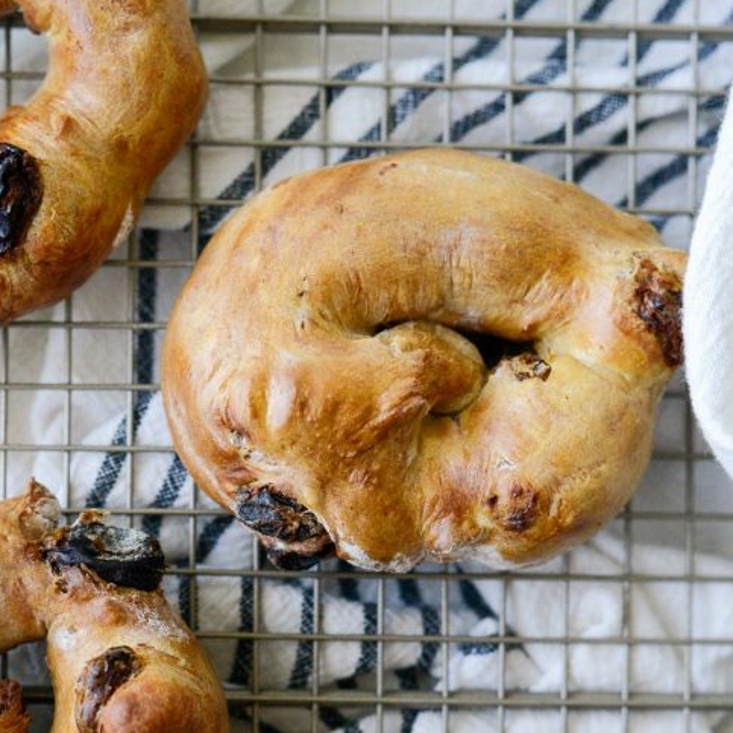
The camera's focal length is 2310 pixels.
dist the dark raisin at (108, 554) to the point at (622, 399): 4.1 inches
the dark raisin at (108, 554) distance from viewpoint: 17.9 inches
depth at the point at (466, 23): 18.9 inches
the point at (525, 243)–the point at (466, 23) distance: 2.5 inches
camera-to-point at (525, 243) distance: 17.5 inches
depth at the point at (622, 399): 17.5 inches
